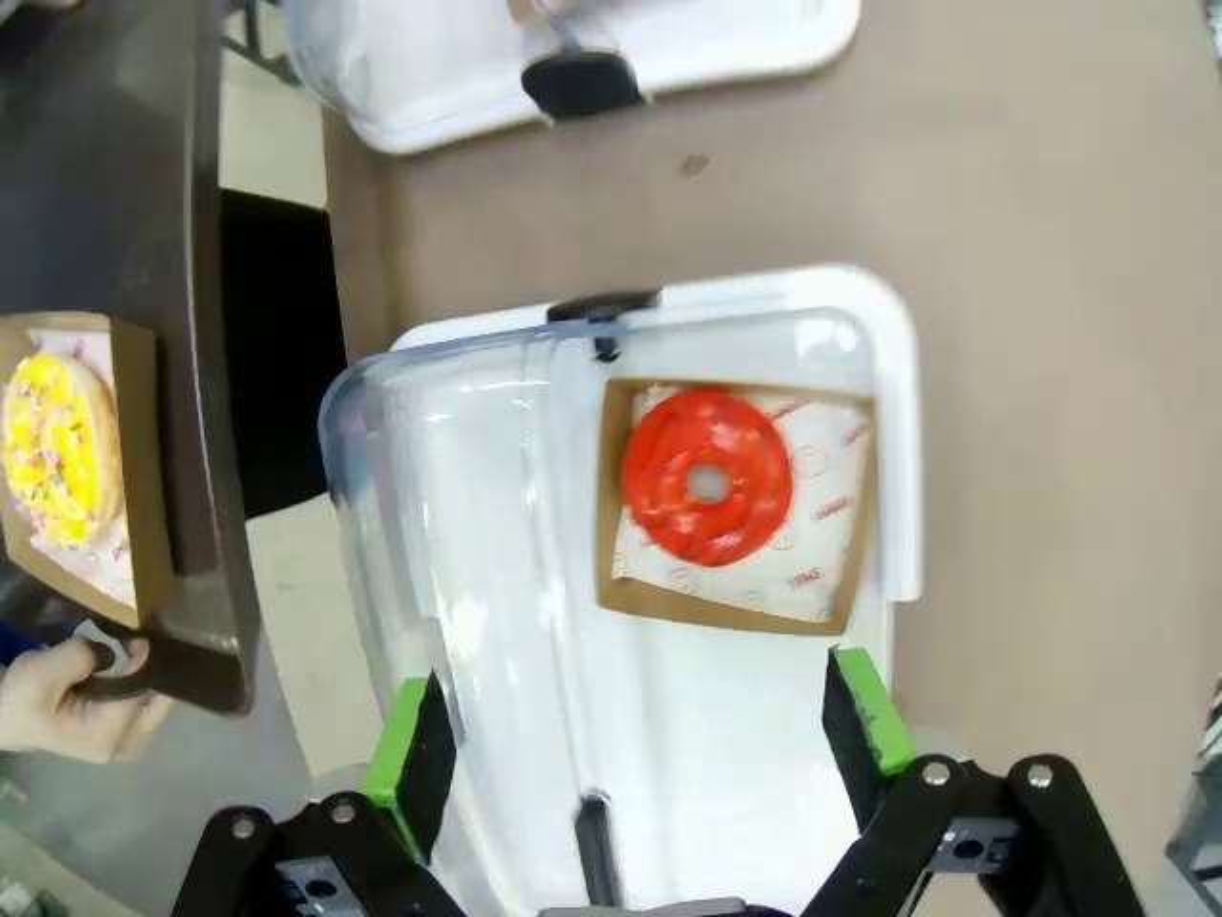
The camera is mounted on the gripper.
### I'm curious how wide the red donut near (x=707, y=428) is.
0.090m

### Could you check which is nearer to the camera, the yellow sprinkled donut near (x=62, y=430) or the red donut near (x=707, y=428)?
the yellow sprinkled donut

